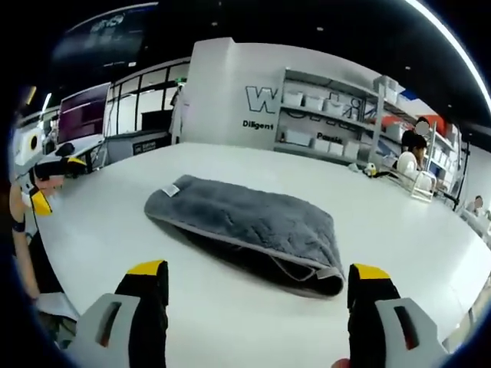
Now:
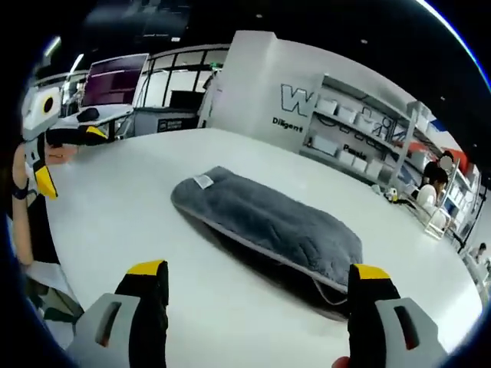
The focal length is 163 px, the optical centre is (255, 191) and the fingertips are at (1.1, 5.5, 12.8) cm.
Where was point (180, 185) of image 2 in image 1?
[150, 197]
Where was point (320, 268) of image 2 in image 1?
[274, 244]
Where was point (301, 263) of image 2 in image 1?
[255, 242]
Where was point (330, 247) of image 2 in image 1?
[285, 223]
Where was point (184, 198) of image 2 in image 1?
[153, 207]
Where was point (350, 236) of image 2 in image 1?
[315, 212]
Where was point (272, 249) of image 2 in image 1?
[228, 234]
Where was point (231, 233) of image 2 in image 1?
[192, 228]
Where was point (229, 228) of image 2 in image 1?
[191, 224]
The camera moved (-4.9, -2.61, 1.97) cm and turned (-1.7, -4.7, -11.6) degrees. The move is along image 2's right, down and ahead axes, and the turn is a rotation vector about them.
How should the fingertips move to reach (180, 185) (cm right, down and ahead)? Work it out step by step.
Match in image 1: (150, 197)
Lens distortion: too large to triangulate
Depth ≈ 29.0 cm
Right of the camera ≈ -14.3 cm
Down from the camera ≈ -1.0 cm
From the fingertips = (right, down, depth) - fingertips = (-14.3, -1.0, 29.0) - (1.1, 5.5, 12.8) = (-15.4, -6.5, 16.2) cm
Would the fingertips close on that exact spot? no
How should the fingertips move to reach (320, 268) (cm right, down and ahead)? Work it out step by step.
Match in image 1: (274, 244)
Lens distortion: too large to triangulate
Depth ≈ 16.0 cm
Right of the camera ≈ 7.4 cm
Down from the camera ≈ 8.9 cm
From the fingertips = (right, down, depth) - fingertips = (7.4, 8.9, 16.0) - (1.1, 5.5, 12.8) = (6.3, 3.4, 3.2) cm
Would the fingertips close on that exact spot? no
